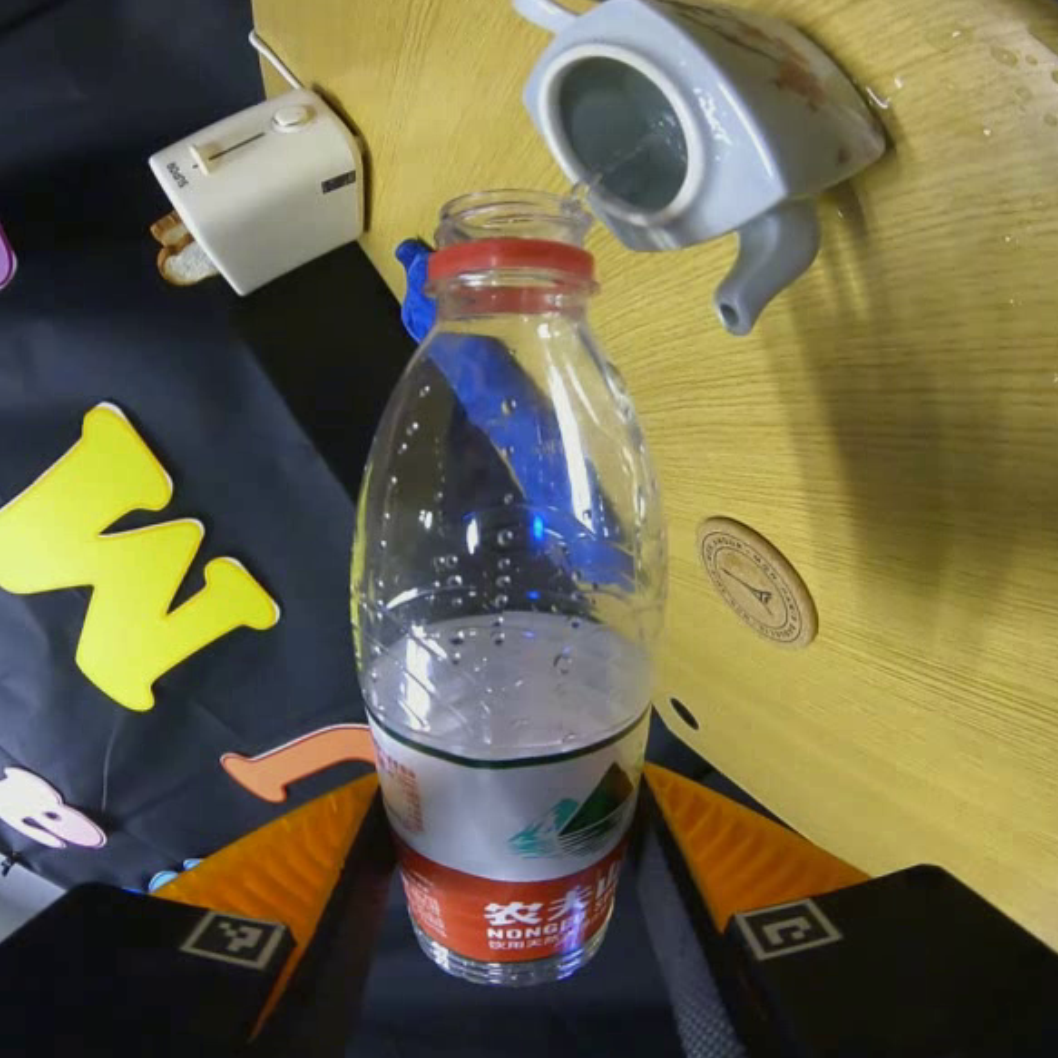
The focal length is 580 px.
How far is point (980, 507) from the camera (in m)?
0.140
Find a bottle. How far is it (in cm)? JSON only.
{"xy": [507, 565], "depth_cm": 8.7}
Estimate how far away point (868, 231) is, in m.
0.115
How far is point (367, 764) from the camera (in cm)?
72.8
